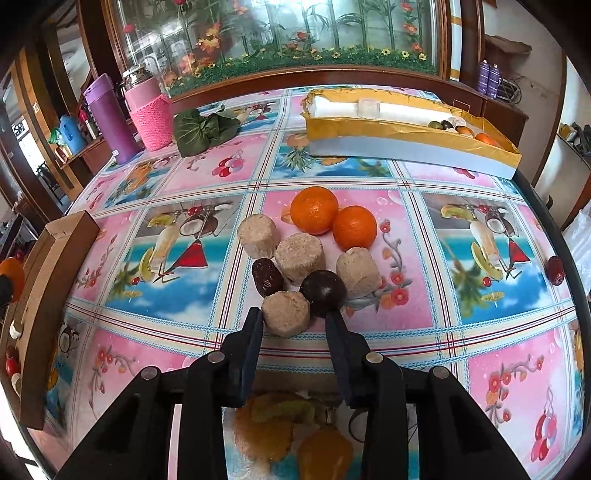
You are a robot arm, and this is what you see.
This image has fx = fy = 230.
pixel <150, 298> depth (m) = 0.155
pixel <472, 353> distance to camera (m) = 0.098
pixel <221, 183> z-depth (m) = 0.229
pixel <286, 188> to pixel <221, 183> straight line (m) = 0.076
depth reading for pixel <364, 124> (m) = 0.186
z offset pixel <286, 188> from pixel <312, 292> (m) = 0.086
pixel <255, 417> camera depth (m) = 0.100
